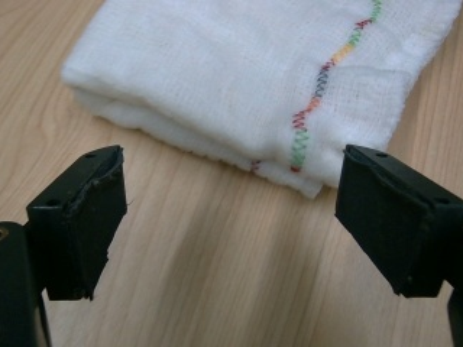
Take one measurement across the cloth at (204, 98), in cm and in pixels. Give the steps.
True size ≈ 13.4 cm
Endpoints: (77, 98), (404, 98)
Size in pixels = 404 − 77 = 327 px
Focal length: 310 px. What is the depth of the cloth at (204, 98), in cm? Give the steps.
Depth = focal length × true size ÷ size in pixels = 310 × 13.4 ÷ 327 = 12.7 cm
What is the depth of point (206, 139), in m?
0.132
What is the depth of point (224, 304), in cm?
11.7
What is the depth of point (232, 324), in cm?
11.4
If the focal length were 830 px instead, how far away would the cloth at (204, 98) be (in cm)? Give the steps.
Depth = focal length × true size ÷ size in pixels = 830 × 13.4 ÷ 327 = 34.0 cm
